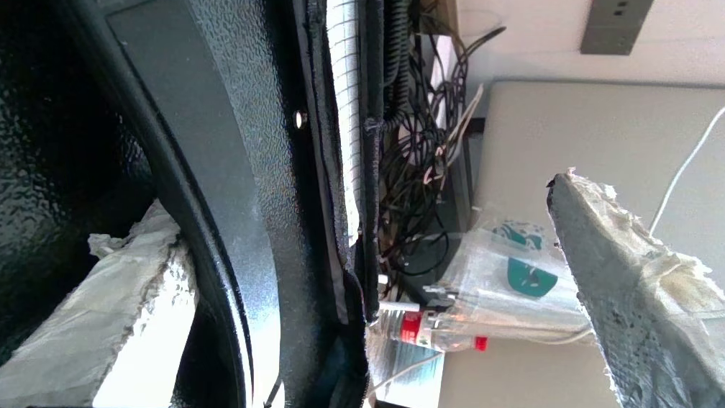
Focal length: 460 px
Estimate the distance from the camera to the point at (723, 204).
Options: 547mm | 1205mm | 812mm | 368mm
812mm
The point at (724, 264) — depth?
Options: 201mm | 397mm | 101mm | 785mm
785mm
Distance between the point at (686, 152) and the point at (675, 114) please
Options: 52mm | 75mm
75mm
